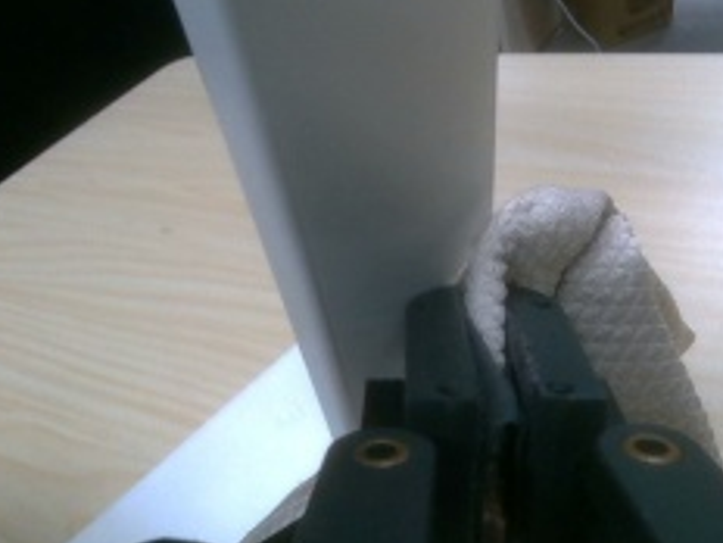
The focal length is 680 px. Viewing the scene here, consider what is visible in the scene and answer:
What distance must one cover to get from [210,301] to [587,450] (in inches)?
10.66

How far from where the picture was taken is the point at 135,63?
0.942 m

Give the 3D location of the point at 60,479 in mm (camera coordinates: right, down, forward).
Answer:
(-114, 80, 266)

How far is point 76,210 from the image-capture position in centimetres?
43.2

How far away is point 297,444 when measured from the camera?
224 mm

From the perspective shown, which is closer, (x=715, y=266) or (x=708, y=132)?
(x=715, y=266)

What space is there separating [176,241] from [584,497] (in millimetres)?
328

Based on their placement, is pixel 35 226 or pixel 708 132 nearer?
pixel 708 132

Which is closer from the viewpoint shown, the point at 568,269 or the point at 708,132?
the point at 568,269

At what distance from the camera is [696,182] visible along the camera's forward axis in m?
0.289

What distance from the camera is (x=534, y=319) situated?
87mm

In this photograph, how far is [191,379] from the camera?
0.286 meters

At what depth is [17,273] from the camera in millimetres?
395

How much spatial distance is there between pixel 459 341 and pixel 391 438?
0.063ft

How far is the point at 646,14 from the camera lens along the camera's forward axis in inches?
68.38

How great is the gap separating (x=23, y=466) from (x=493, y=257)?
251 mm

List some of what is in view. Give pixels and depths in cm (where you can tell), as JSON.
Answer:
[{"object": "stem", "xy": [353, 126]}, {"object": "crumpled white paper towel", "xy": [606, 298], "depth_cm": 9.3}]

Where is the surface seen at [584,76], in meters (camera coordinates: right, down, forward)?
(0.129, -0.113, 0.387)
